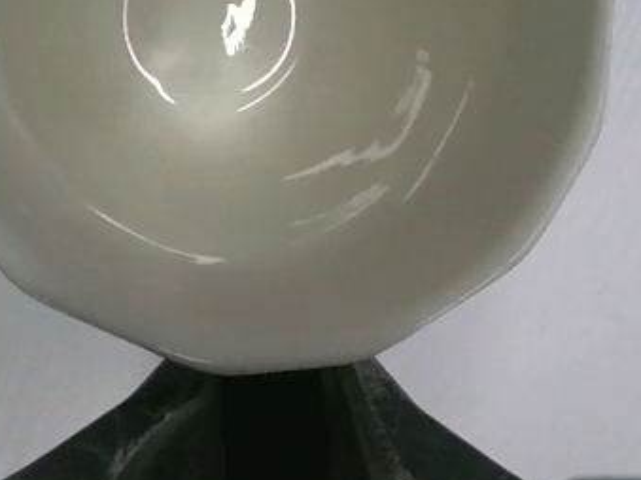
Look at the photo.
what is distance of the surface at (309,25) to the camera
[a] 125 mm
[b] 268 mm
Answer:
a
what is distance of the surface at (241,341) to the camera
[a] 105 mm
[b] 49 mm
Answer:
a
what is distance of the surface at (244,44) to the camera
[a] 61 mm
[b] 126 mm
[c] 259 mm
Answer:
b
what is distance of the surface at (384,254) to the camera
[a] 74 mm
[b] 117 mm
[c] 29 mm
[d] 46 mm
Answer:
b
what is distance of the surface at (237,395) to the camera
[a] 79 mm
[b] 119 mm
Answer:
b
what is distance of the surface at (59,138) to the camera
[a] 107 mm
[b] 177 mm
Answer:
a
